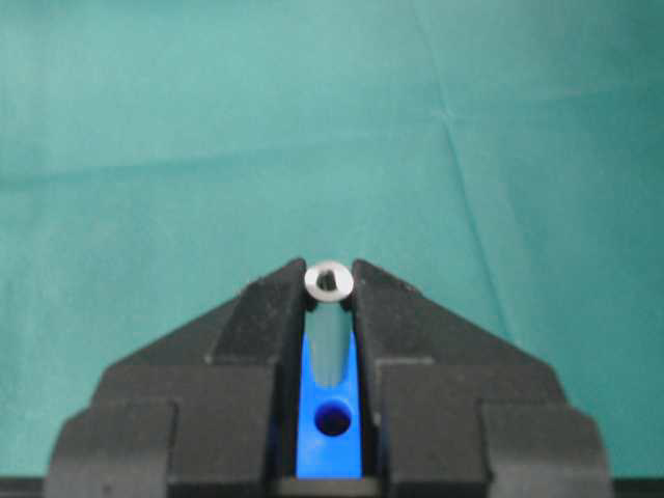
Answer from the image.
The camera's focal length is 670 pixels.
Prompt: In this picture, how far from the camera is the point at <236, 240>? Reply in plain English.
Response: Somewhere near 0.332 m.

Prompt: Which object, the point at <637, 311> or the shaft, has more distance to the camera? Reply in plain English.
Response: I think the point at <637, 311>.

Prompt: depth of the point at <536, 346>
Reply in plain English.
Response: 0.299 m or so.

